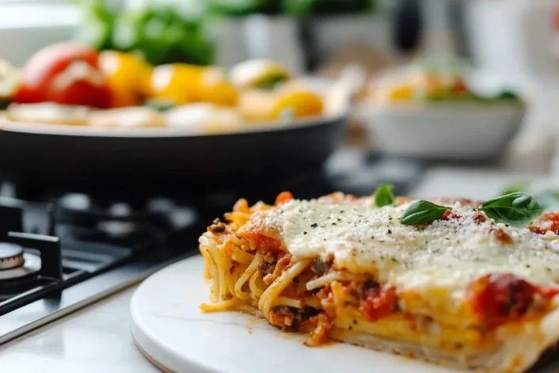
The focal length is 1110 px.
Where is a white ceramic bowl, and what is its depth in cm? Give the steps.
Pixel: (443, 129)
Endpoints: (366, 129), (521, 124)
Span in the image = sqrt((521 - 366)^2 + (129 - 124)^2) = 155 px
Actual span: about 15.5 cm
Depth = focal length * actual span / span in the image = 1110 * 15.5 / 155 = 111.0 cm
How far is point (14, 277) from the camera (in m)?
0.694
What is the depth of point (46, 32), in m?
1.202
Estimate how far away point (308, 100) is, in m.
1.005
